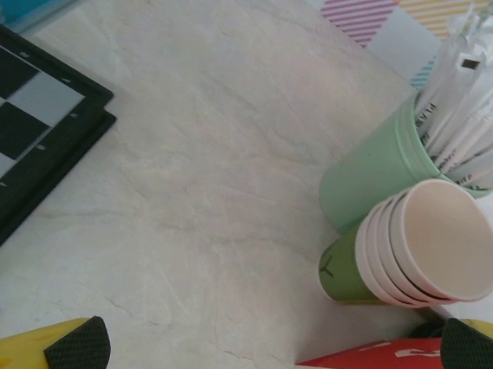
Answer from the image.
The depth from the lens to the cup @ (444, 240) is 283 mm.
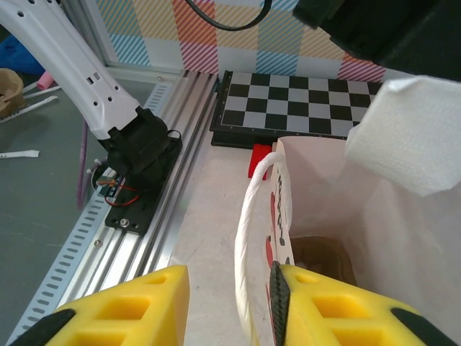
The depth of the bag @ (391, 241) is 283 mm.
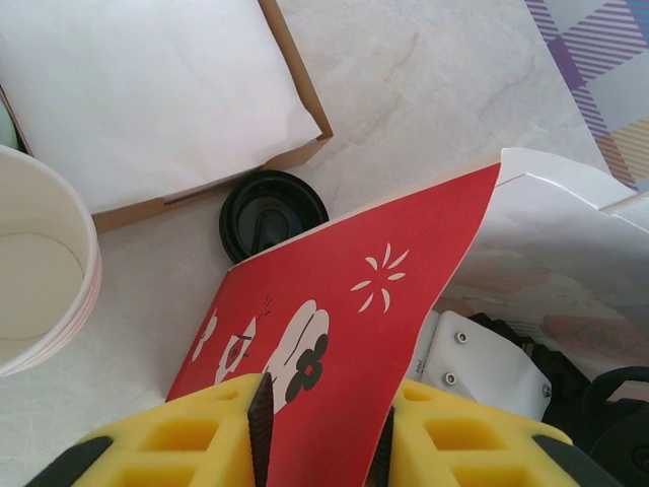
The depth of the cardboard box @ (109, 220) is 272 mm.
